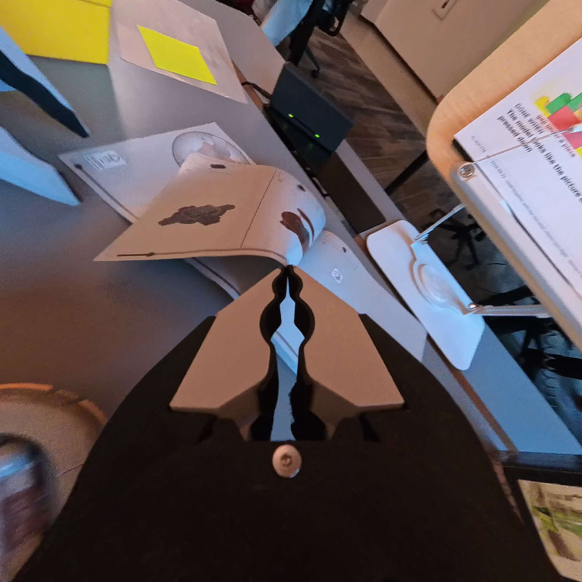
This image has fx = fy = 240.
At what distance from the camera does the surface at (177, 367) appear? Measure in inches. Leave out the unit.
Answer:
3.0
At what distance from the camera does the white instruction booklet at (201, 220) appear? Measure in inches. Leave out the unit.
Answer:
7.3
At what distance from the camera does the surface at (128, 89) appear? Measure in inches. Leave out the unit.
Answer:
10.1
